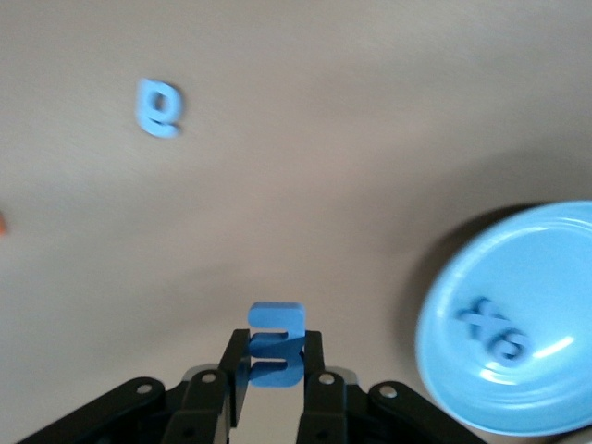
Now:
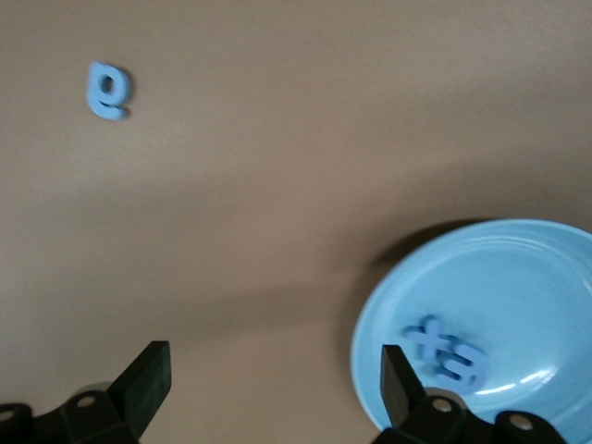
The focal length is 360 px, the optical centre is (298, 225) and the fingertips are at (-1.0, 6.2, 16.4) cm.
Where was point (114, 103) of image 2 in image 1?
[167, 120]
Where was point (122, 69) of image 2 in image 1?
[173, 85]
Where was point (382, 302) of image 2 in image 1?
[441, 289]
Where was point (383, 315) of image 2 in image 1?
[441, 301]
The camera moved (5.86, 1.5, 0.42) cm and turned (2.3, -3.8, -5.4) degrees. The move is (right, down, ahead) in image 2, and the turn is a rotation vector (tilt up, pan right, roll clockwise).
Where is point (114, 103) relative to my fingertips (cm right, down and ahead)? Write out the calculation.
In image 1: (167, 120)
Lens distortion: small
Without the rotation = (167, 120) rotated by (-2.3, 3.8, 5.4) degrees = (204, 127)
Shift in x = 204 - 114 = 90 px
Pixels from centre = 204 - 298 = -94 px
Depth = (focal length * move right - pixels from centre * move ahead) / shift = (360 * 5.86 - (-94) * 0.42) / 90 = (2109.6 - (-39.48)) / 90 = 2149.08 / 90 = 23.9 cm
Right of the camera ~ -12.4 cm
Down from the camera ~ -8.2 cm
From the fingertips = (right, down, depth) - fingertips = (-12.4, -8.2, 23.9) - (-1.0, 6.2, 16.4) = (-11.4, -14.4, 7.5) cm
Between the fingers? no
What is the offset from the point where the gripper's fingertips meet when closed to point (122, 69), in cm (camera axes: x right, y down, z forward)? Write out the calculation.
In image 1: (173, 85)
Lens distortion: small
Without the rotation = (173, 85) rotated by (-2.3, 3.8, 5.4) degrees = (213, 94)
Shift in x = 213 - 122 = 91 px
Pixels from centre = 213 - 298 = -85 px
Depth = (focal length * move right - pixels from centre * move ahead) / shift = (360 * 5.86 - (-85) * 0.42) / 91 = (2109.6 - (-35.7)) / 91 = 2145.3 / 91 = 23.6 cm
Right of the camera ~ -11.7 cm
Down from the camera ~ -10.4 cm
From the fingertips = (right, down, depth) - fingertips = (-11.7, -10.4, 23.6) - (-1.0, 6.2, 16.4) = (-10.7, -16.6, 7.2) cm
Between the fingers? no
